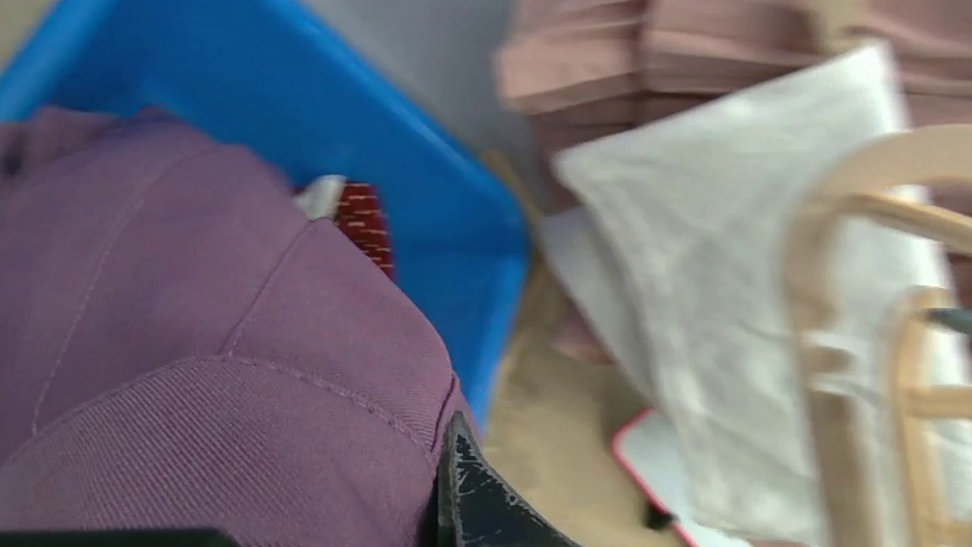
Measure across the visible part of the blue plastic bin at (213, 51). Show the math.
Actual span ≈ 30.6 cm
Opposite edges: (49, 16), (521, 282)
Apparent span = √((521 − 49)² + (282 − 16)²) = 542 px
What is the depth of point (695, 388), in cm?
38.6
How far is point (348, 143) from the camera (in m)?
0.421
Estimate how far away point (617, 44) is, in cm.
30.5
